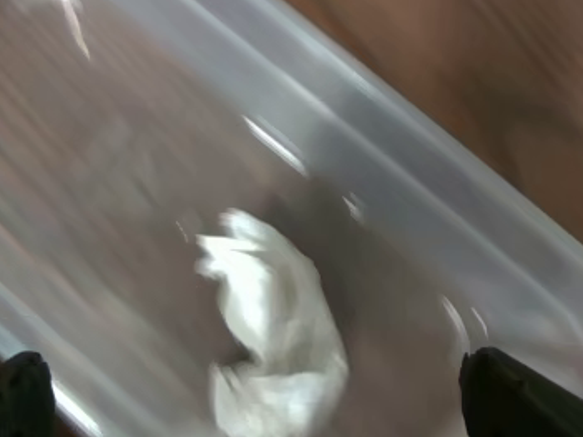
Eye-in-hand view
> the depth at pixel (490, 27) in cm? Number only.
29.1
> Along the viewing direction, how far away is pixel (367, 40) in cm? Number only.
28.1
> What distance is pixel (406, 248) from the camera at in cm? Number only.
26.7
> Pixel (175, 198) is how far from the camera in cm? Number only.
25.3
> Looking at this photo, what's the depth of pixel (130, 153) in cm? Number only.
25.2
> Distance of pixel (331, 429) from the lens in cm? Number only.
25.1
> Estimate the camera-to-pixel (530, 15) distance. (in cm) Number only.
29.6
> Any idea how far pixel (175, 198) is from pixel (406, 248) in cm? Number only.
11.4
